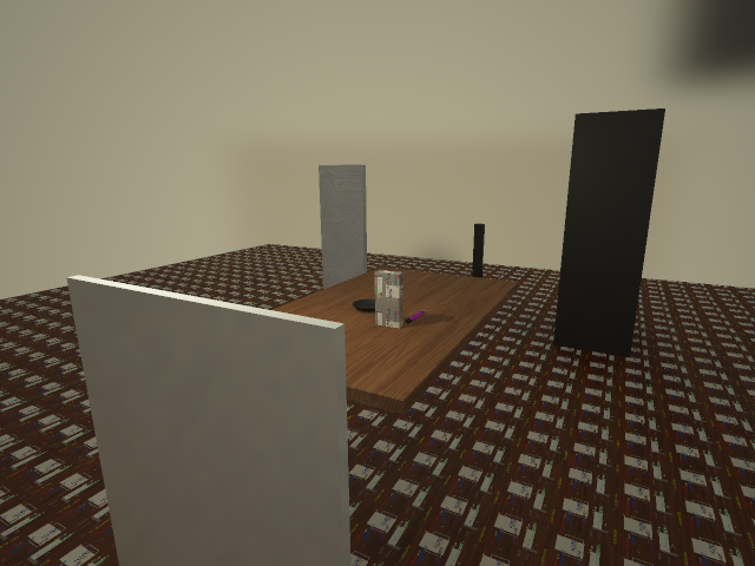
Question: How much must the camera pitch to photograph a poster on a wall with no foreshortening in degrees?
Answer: 14

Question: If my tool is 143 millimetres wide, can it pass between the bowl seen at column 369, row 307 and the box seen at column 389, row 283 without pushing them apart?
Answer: no

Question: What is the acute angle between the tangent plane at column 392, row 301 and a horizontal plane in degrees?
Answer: 90

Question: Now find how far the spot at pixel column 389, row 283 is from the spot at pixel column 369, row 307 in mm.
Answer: 195

